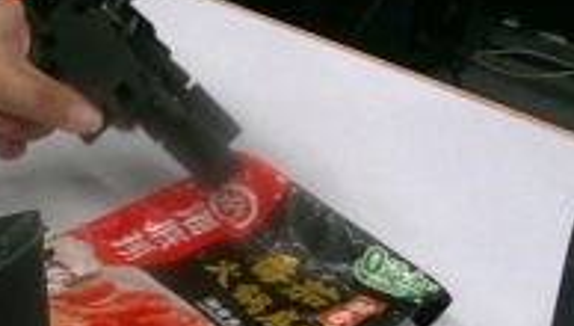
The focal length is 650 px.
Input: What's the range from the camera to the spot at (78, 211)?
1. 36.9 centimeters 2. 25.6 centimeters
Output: 1
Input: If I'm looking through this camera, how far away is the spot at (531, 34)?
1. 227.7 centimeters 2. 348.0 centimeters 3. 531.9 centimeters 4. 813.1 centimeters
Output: 1
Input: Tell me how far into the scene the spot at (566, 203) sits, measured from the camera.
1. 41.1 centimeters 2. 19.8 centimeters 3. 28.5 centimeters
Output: 1
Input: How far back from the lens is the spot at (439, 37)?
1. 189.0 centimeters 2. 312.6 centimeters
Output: 1
